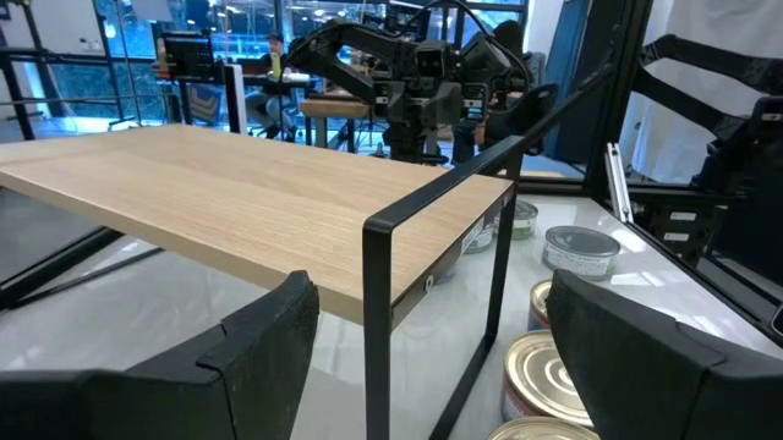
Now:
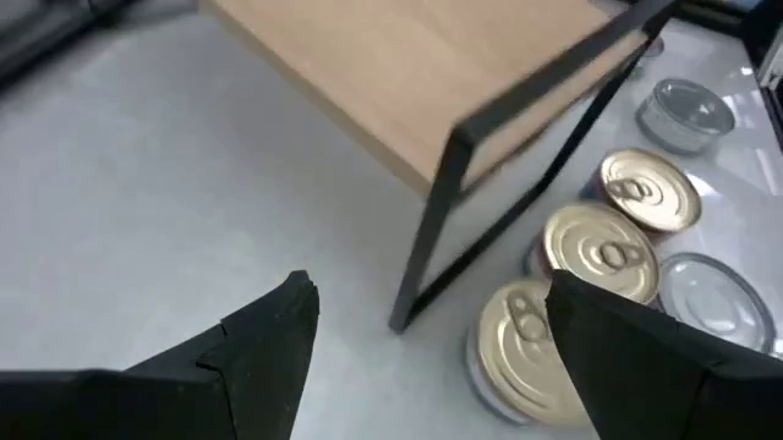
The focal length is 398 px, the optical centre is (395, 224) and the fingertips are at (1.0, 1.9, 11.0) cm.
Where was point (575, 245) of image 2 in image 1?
[542, 371]
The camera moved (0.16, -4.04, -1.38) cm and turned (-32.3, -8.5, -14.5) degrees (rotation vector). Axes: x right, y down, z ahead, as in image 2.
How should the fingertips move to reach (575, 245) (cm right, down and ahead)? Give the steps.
Match in image 1: (542, 371)
Lens distortion: small
Corrected for the turn = (542, 371) rotated by (32.3, 8.5, 14.5) degrees = (588, 183)
Parallax in y = 183 - 245 = -62 px
Pixels from centre = 183 - 224 = -41 px
Depth = (focal length * move down - pixels from centre * move ahead) / parallax = (398 * (-4.04) - (-41) * (-1.38)) / (-62) = (-1607.92 - 56.58) / (-62) = -1664.5 / (-62) = 26.8 cm
Right of the camera = (x - centre x) * depth / focal length = (575 - 395) * 26.8 / 398 = 12.1 cm
Down from the camera = (y - centre y) * depth / focal length = (245 - 224) * 26.8 / 398 = 1.4 cm
Offset = (right, down, depth) - fingertips = (12.1, 1.4, 26.8) - (1.0, 1.9, 11.0) = (11.1, -0.5, 15.8) cm
Between the fingers? no
